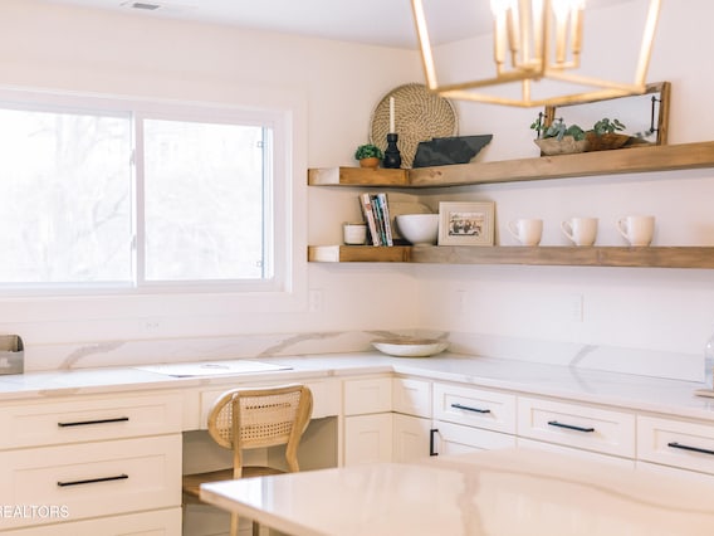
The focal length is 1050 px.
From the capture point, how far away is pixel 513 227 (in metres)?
4.63

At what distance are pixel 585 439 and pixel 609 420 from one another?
0.13 m

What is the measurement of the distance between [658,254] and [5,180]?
2556mm

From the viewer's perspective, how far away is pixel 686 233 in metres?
3.94

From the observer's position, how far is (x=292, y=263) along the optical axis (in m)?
4.83

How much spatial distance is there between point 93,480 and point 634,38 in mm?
2669

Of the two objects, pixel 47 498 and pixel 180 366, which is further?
pixel 180 366

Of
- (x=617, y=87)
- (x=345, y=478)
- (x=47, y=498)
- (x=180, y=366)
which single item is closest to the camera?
(x=617, y=87)

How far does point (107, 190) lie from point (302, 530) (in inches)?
116

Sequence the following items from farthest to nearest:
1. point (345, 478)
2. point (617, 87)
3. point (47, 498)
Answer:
point (47, 498), point (345, 478), point (617, 87)

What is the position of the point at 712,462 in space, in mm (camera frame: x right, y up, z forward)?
(1101, -602, 3245)

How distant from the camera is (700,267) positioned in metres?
3.65

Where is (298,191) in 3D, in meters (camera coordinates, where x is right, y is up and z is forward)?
(-0.27, 0.35, 4.84)

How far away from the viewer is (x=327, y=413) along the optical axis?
4.29 m

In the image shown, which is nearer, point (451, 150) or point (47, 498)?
point (47, 498)

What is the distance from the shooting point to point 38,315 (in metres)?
4.19

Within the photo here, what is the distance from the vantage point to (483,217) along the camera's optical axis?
15.6 feet

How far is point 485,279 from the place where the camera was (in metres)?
4.87

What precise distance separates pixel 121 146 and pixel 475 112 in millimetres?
1628

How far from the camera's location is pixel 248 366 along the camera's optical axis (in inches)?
172

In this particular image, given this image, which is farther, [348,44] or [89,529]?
[348,44]

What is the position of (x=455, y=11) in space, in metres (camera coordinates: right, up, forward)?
(0.41, 1.07, 4.38)

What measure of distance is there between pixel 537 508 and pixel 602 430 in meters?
1.75
